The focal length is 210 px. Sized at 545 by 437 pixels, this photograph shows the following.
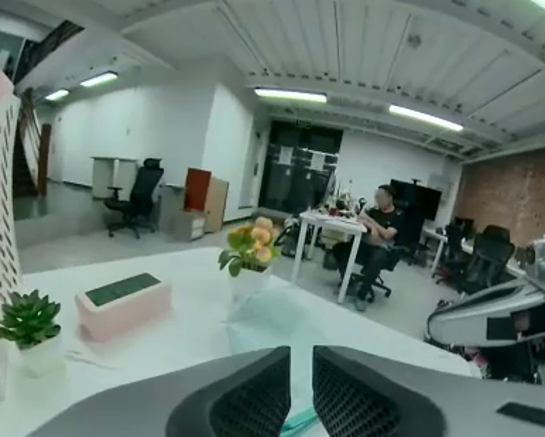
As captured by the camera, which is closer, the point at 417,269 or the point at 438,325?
the point at 438,325

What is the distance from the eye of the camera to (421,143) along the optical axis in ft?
12.963

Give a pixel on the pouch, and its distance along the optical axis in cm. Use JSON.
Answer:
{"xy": [273, 317], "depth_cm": 27.4}

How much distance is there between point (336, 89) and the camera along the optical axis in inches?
127.53

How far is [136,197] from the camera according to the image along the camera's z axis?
288.1 cm

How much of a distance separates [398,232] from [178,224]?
9.358 feet

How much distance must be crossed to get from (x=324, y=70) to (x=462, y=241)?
3.546 m

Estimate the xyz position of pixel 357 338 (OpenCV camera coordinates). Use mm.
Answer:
(140, 201, 304)

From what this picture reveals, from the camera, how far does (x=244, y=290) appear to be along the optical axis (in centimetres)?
35.7

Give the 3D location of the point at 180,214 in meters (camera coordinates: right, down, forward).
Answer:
(-1.313, -0.075, 2.969)

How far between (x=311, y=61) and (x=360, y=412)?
3.764 m

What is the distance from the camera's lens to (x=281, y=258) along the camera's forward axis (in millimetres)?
2967

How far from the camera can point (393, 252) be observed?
191.8cm

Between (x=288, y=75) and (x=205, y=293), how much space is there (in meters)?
4.084

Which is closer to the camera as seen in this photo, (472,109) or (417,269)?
(472,109)

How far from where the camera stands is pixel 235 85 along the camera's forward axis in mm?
3562

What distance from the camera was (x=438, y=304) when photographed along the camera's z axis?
2.059m

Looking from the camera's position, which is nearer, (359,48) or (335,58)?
(359,48)
